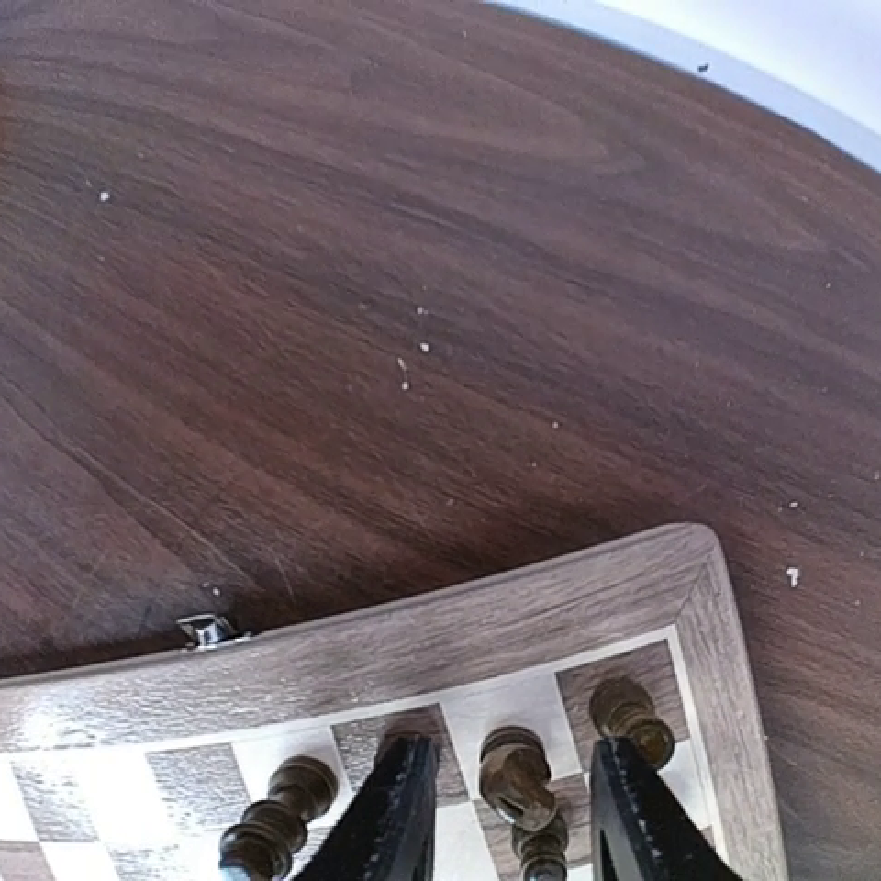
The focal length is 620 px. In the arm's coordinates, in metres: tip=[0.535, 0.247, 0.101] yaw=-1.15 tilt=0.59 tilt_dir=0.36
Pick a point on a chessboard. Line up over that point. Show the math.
Chessboard: at (109, 771)
Spot straight below the gripper: (504, 688)
Offset right in the picture ~ -0.121 m
Offset up in the picture ~ -0.035 m
Picture right, in the arm's axes = (cos(yaw), sin(yaw)) = (cos(-1.15), sin(-1.15)) = (0.408, -0.913)
Picture up, in the arm's axes = (-sin(yaw), cos(yaw)) = (0.913, 0.408)
Move = offset right * picture right + offset up * picture up = -0.121 * (0.408, -0.913) + (-0.035) * (0.913, 0.408) = (-0.081, 0.096) m
Goal = tip + move = (0.535, 0.247) + (-0.081, 0.096) = (0.454, 0.343) m
Length of the move = sqrt((-0.081)**2 + 0.096**2) = 0.126 m
Lined up already (within 0.02 m)? 0.126 >= 0.02, so no
